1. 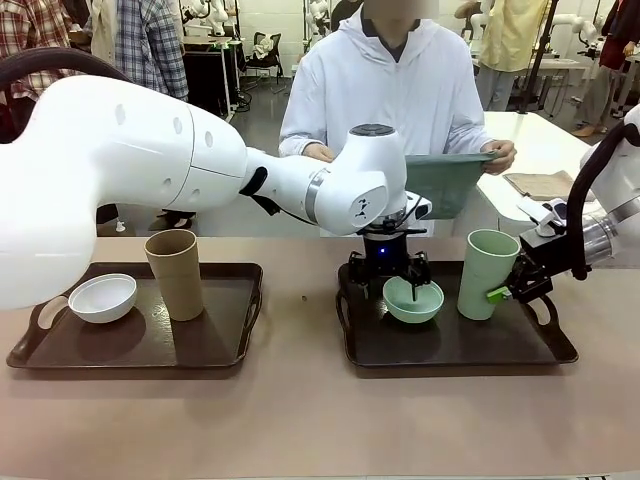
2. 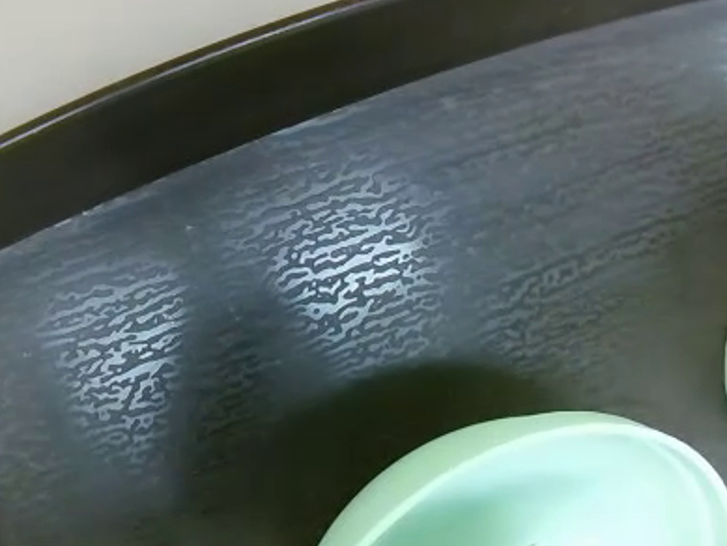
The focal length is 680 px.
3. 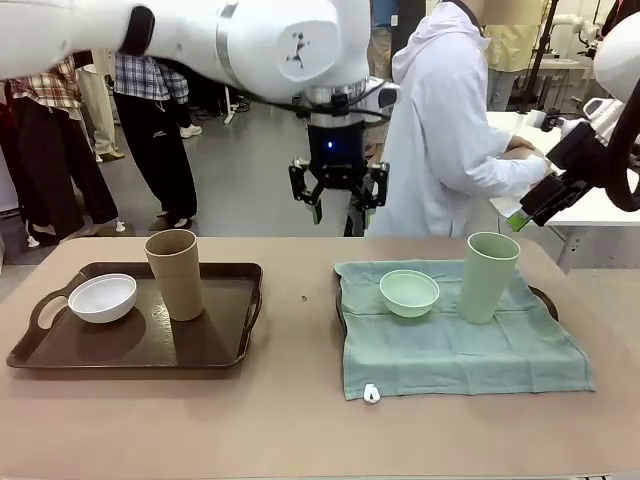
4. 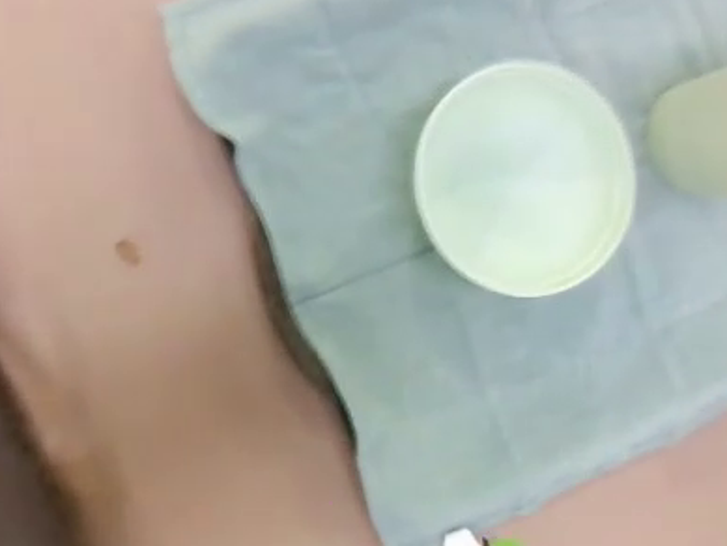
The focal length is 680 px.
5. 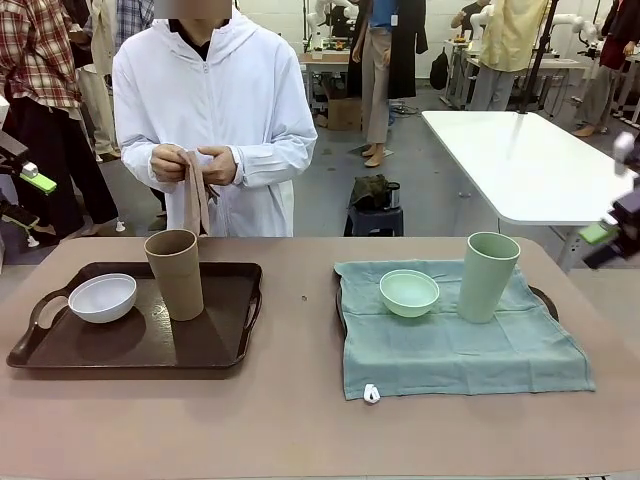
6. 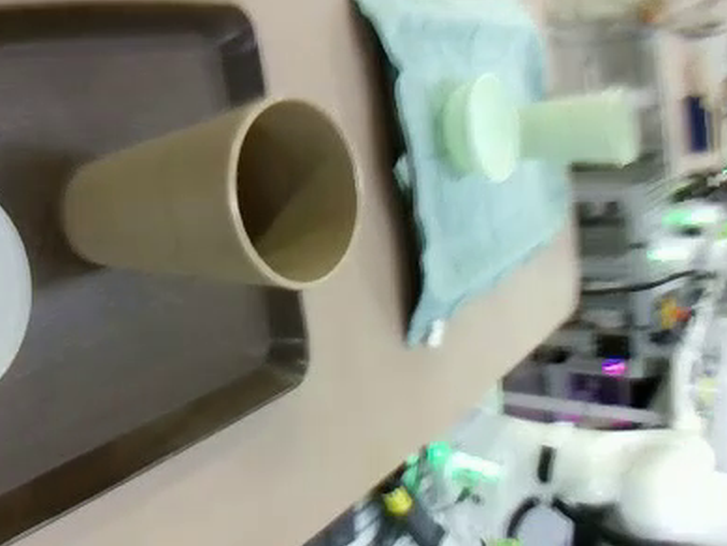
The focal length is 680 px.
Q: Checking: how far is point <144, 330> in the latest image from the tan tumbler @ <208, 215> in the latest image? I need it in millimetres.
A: 203
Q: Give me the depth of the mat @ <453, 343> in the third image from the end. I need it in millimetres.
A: 390
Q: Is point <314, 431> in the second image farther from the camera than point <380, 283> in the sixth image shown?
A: no
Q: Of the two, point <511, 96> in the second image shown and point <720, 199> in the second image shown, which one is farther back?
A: point <720, 199> in the second image shown
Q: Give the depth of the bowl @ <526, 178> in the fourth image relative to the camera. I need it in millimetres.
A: 369
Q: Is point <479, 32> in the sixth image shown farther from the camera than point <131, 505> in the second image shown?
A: yes
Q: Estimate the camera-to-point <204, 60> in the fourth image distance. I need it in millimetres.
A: 339
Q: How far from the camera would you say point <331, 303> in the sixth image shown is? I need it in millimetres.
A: 667
